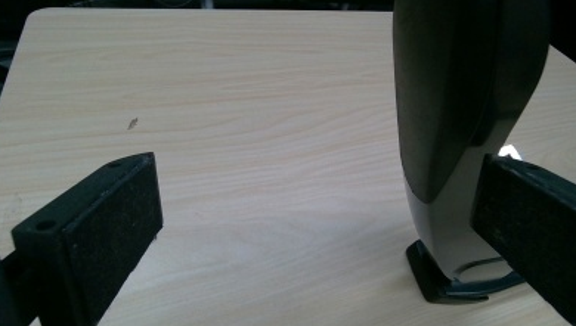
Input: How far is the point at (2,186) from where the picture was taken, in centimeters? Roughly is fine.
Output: ~24 centimeters
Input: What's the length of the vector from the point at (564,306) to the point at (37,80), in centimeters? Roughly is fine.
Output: ~41 centimeters
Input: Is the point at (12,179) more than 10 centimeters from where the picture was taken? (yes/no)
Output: yes
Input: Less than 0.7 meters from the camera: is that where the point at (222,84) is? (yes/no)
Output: yes
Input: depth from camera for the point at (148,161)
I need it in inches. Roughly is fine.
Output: ~3 inches
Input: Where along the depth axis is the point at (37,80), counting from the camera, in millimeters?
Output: ~313 millimeters
